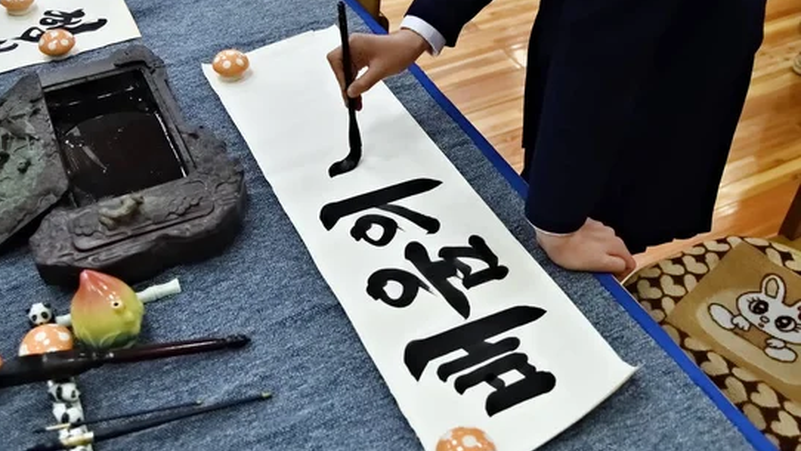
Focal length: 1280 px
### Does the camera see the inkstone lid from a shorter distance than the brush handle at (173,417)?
No

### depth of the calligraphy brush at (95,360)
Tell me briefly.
Roughly 118 cm from the viewpoint.

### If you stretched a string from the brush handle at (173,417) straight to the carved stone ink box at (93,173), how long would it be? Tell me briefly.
Around 32 cm, point to point.

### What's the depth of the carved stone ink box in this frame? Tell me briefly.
Roughly 134 cm from the viewpoint.

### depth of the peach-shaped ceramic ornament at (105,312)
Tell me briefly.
Close to 118 cm.

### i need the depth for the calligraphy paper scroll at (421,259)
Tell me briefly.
The calligraphy paper scroll at (421,259) sits about 128 cm away.

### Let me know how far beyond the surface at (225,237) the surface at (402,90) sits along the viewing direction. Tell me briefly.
About 20 cm.

